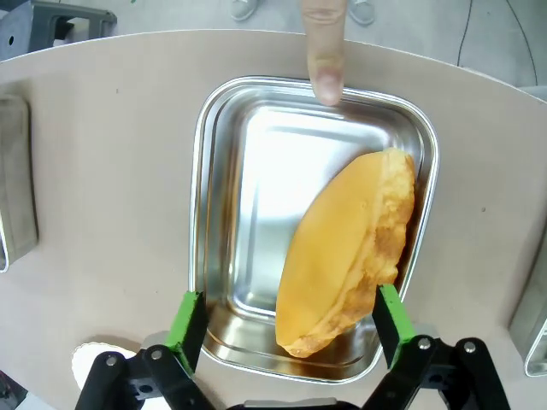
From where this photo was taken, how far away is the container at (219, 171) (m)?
About 0.185 m.

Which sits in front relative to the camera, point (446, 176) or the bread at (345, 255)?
The bread at (345, 255).

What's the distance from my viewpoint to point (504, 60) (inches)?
About 33.4 in.

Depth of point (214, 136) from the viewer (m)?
About 0.163 m.

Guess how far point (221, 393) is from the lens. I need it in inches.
About 11.2 in.

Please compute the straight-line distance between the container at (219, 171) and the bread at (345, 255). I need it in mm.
About 90 mm.

